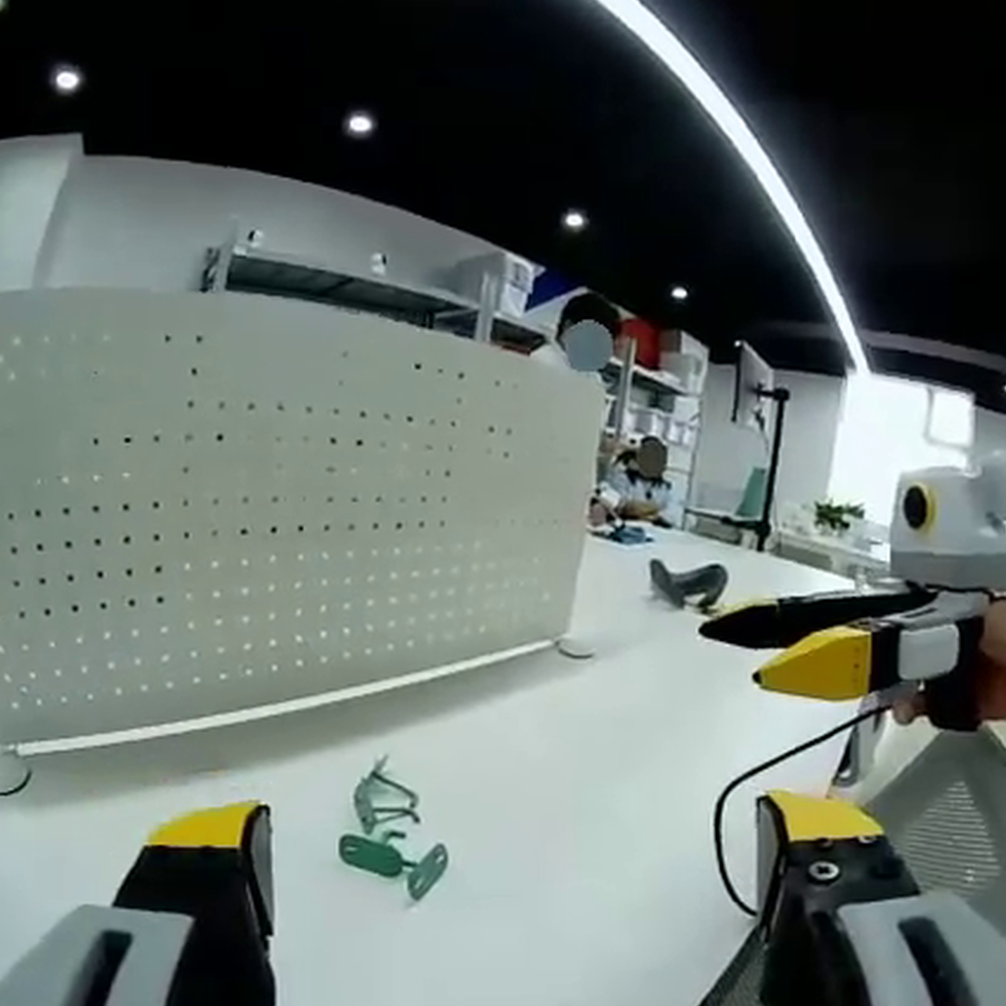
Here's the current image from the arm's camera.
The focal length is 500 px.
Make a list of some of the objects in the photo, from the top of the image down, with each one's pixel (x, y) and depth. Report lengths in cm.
metal shelf: [282, 275]; 198.4 cm
metal shelf: [510, 332]; 301.8 cm
green potted plant: [829, 517]; 342.5 cm
green chair: [746, 517]; 207.6 cm
green plastic clip: [379, 858]; 27.7 cm

